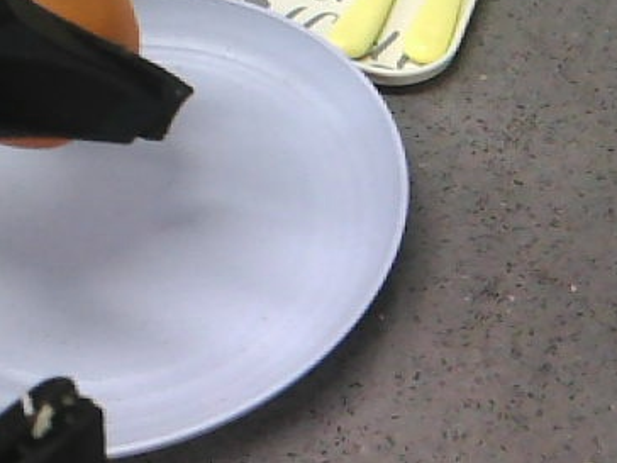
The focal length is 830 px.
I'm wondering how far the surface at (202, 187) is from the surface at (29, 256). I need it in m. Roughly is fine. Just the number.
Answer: 0.07
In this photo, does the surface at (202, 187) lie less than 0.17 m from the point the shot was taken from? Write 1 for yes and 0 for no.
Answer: 0
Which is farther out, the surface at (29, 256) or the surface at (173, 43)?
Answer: surface at (173, 43)
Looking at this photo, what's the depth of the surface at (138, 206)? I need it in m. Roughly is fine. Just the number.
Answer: 0.35
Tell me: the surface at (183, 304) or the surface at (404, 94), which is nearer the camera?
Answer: surface at (183, 304)
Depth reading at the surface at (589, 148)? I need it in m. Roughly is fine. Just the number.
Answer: 0.37
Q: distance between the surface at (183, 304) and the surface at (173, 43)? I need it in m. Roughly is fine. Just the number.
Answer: 0.14
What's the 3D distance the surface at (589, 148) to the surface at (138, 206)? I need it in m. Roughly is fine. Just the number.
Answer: 0.20
